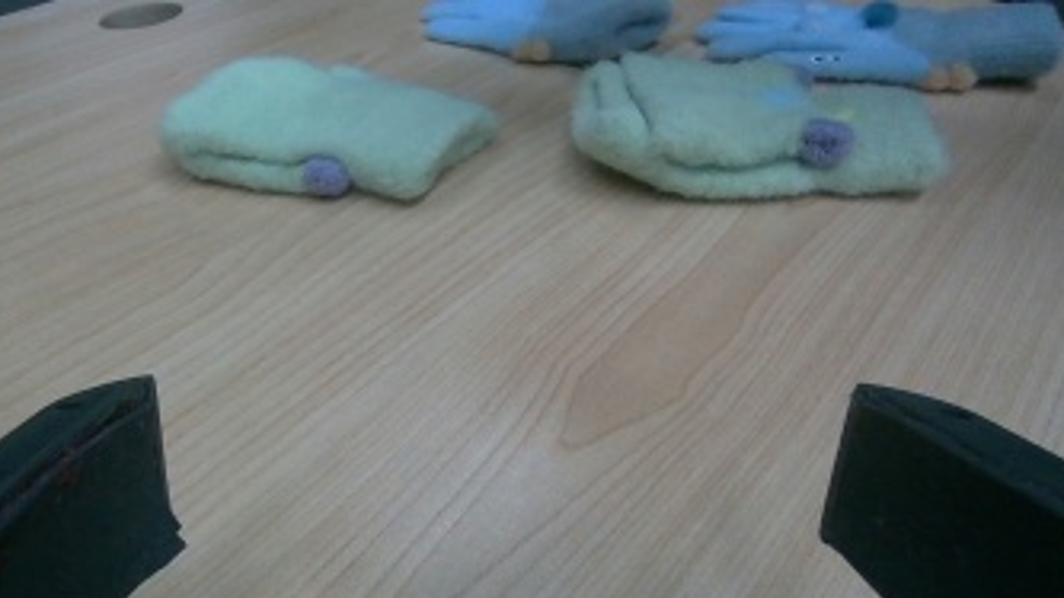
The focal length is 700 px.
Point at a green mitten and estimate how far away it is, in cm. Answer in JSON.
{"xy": [292, 126], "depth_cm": 24.8}
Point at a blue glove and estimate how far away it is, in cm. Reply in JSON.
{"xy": [551, 36], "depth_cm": 31.2}
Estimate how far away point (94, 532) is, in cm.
7.5
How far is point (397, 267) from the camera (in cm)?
21.4
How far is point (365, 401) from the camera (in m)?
0.174
